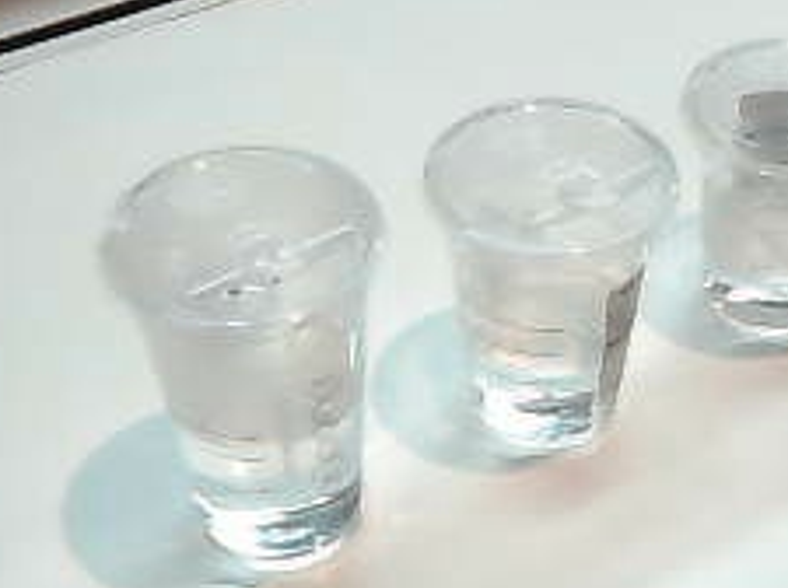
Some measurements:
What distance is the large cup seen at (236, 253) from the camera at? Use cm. 53.9 centimeters
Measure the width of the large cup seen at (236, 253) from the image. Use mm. 76 millimeters
